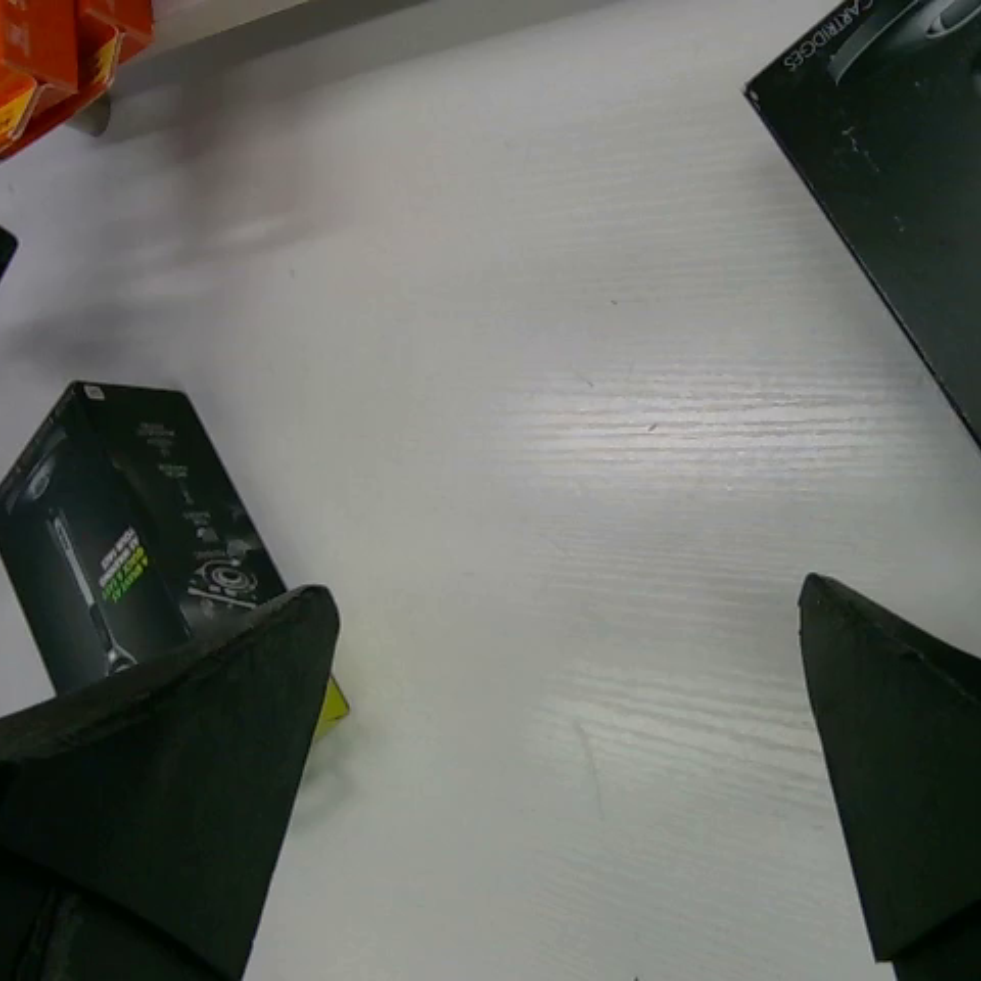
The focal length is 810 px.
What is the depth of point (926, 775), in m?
0.093
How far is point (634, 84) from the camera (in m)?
0.280
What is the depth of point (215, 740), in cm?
10.2
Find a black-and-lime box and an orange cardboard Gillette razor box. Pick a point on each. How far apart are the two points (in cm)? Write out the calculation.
Black-and-lime box: at (131, 550), depth ≈ 32.5 cm
Orange cardboard Gillette razor box: at (1, 50), depth ≈ 26.0 cm
Offset across the image ≈ 16.7 cm
Depth offset = 32.5 - 26.0 = 6.5 cm
Distance = √(offset across the image² + depth offset²) = √(16.7² + 6.5²) = 17.9 cm
